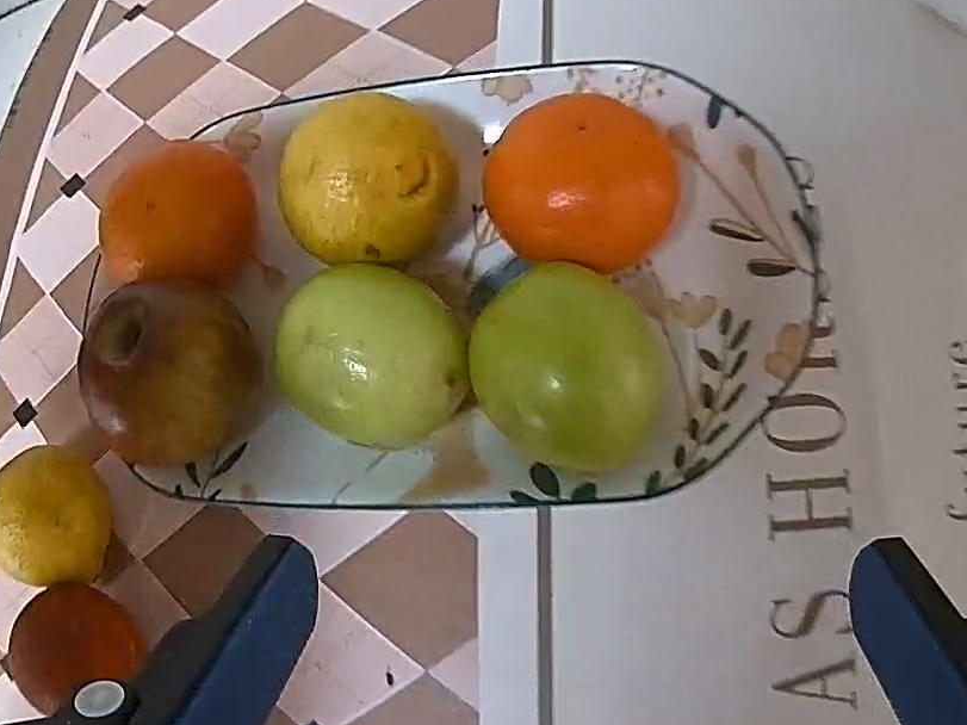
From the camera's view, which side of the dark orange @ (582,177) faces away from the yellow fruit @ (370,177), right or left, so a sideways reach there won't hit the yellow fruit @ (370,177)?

right

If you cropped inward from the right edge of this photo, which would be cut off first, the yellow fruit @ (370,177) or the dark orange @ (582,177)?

the dark orange

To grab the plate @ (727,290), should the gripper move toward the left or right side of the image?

right

